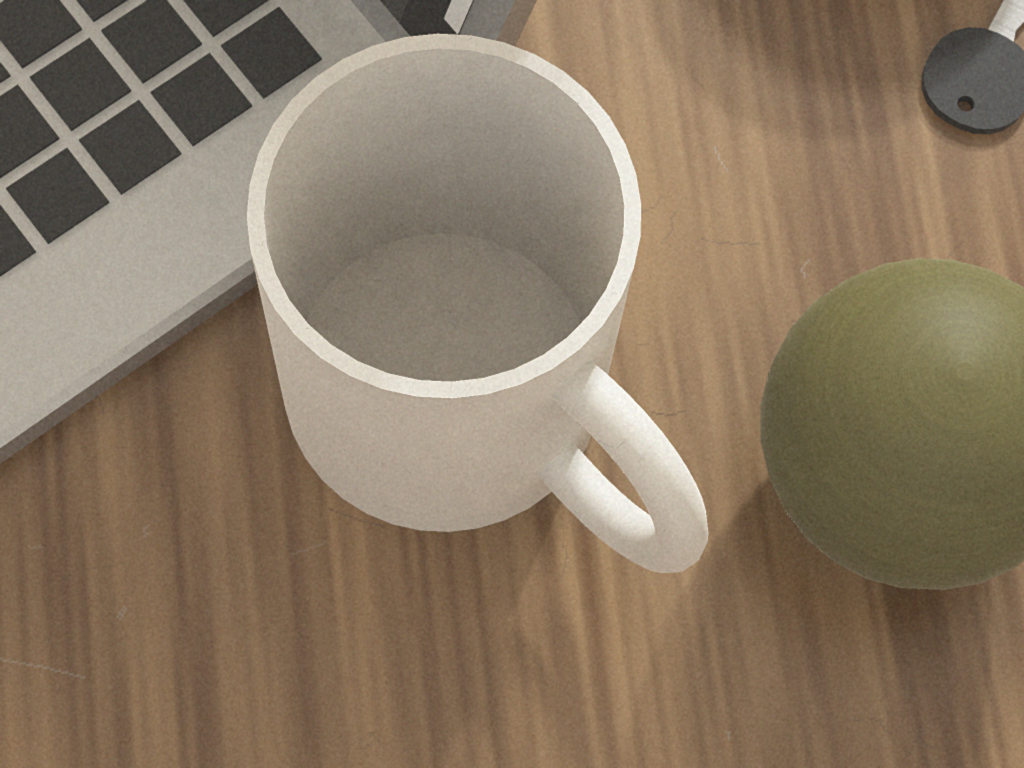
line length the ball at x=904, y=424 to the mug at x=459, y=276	0.114 m
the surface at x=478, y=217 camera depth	0.463 m
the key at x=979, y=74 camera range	0.492 m
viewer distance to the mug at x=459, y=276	0.471 m
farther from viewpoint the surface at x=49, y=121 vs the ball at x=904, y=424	the surface at x=49, y=121
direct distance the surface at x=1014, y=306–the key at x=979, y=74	0.098 m
